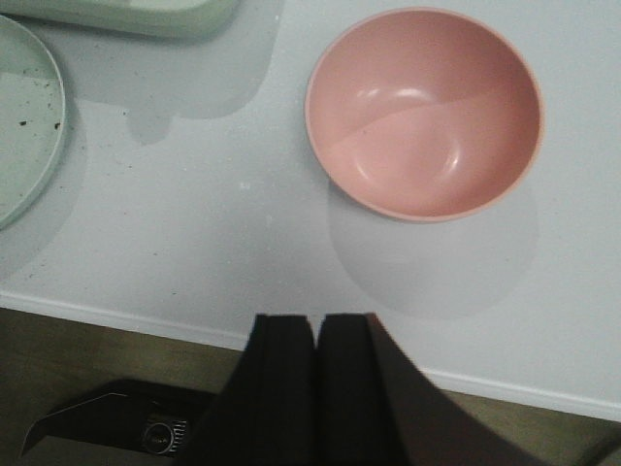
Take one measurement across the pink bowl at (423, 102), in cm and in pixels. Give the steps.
True size: about 13.4 cm
Edges: (306, 115), (541, 115)
Size in pixels = 541 - 306 = 235 px
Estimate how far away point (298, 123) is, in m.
0.342
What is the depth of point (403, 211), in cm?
30.7
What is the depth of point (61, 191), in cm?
33.1
